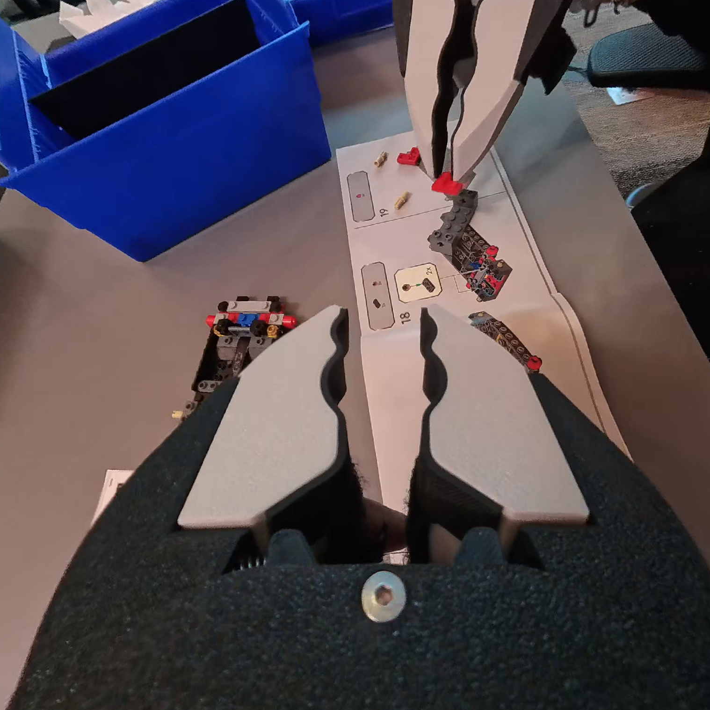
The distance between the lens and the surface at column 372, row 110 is 33.8 cm.
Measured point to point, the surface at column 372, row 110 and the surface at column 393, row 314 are 22.1 cm apart.
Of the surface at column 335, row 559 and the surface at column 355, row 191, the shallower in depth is the surface at column 335, row 559.
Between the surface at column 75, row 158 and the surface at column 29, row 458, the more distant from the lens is the surface at column 29, row 458.
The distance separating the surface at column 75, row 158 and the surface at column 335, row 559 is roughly 27.7 cm.
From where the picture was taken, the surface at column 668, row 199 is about 26.3 cm away.
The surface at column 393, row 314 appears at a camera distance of 24.8 cm.
